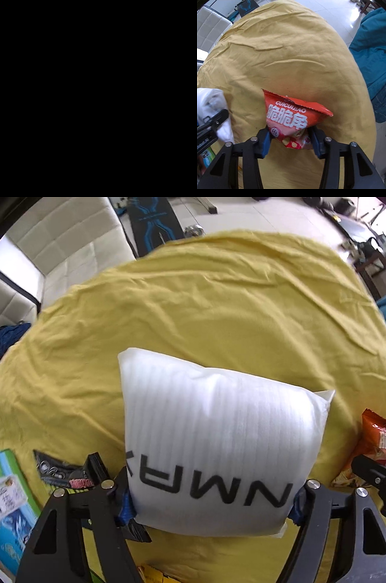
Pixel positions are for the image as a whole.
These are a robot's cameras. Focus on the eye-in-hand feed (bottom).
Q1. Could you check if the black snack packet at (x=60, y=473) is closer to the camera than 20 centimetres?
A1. yes

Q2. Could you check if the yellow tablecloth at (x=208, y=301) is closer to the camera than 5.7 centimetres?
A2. no

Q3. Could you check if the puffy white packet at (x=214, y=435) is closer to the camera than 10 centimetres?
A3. yes

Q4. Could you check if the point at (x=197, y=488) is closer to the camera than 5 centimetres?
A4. no

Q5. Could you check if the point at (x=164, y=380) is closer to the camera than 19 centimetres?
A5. yes

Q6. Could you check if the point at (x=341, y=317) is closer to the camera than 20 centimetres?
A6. yes

